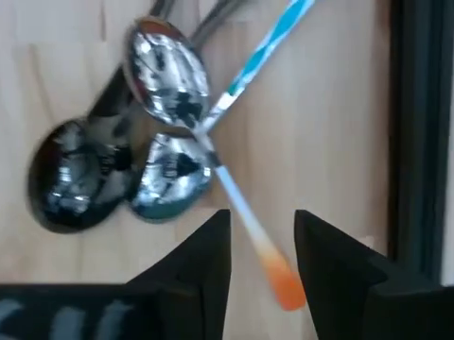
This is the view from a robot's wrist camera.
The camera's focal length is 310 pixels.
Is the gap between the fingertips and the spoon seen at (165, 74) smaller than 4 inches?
yes

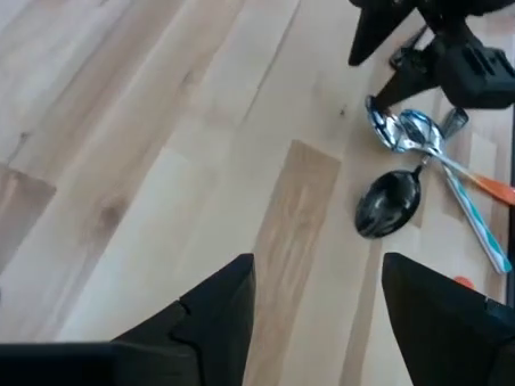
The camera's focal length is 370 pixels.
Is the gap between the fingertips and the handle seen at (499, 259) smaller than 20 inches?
yes

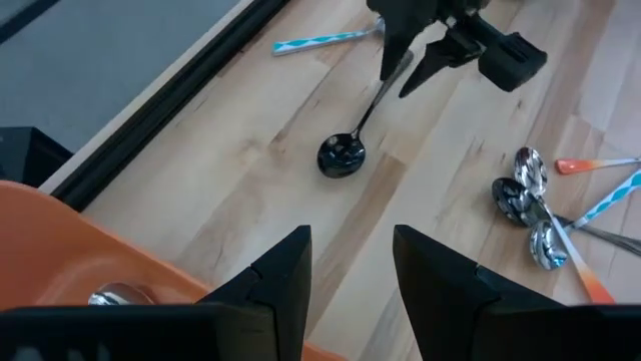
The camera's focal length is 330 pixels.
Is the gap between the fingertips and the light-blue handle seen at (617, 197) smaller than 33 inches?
yes

